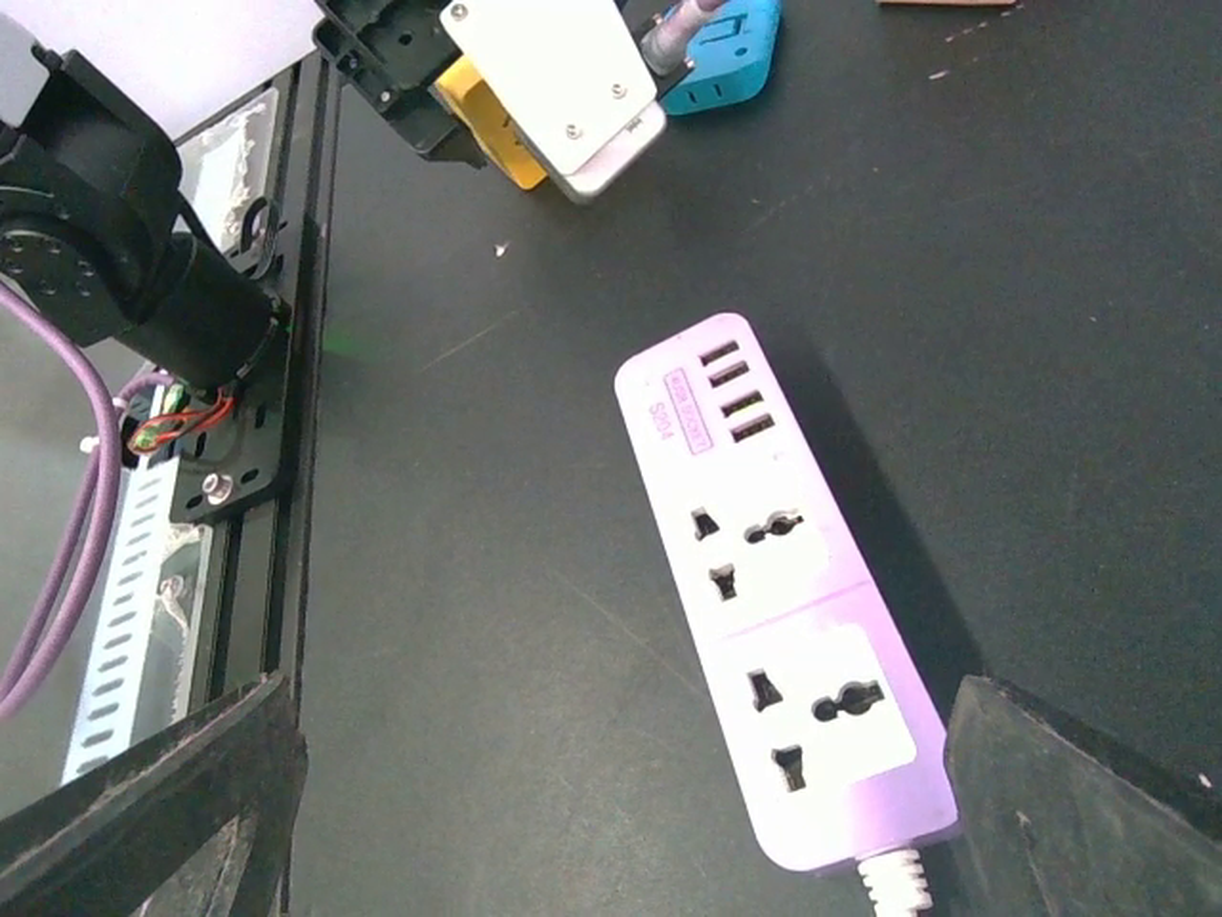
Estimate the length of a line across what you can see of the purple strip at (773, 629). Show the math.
Real size ≈ 4.9 cm
Opposite edges: (697, 655), (880, 594)
Apparent size = √((880 − 697)² + (655 − 594)²) = 193 px
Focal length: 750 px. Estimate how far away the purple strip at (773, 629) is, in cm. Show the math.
Depth = focal length × real size / apparent size = 750 × 4.9 / 193 = 19.0 cm
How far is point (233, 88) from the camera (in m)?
0.604
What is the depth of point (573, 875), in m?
0.213
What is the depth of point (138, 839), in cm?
6.9
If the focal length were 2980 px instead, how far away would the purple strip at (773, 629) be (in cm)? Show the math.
Depth = focal length × real size / apparent size = 2980 × 4.9 / 193 = 75.7 cm
